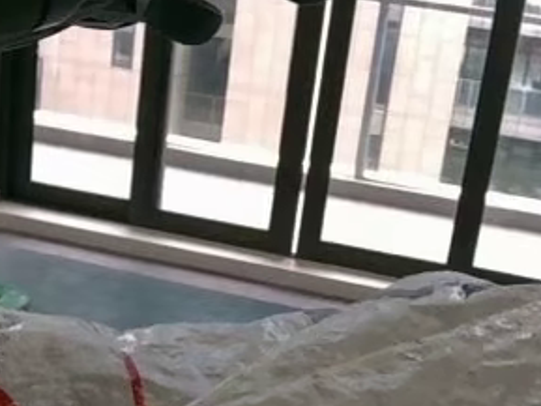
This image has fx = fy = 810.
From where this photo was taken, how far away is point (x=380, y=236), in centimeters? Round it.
186 cm
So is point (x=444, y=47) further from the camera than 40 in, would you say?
Yep
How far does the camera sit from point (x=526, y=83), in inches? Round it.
69 in
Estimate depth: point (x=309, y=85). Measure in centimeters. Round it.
182 cm
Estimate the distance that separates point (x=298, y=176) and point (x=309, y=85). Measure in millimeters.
209 mm
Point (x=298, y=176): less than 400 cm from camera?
Yep
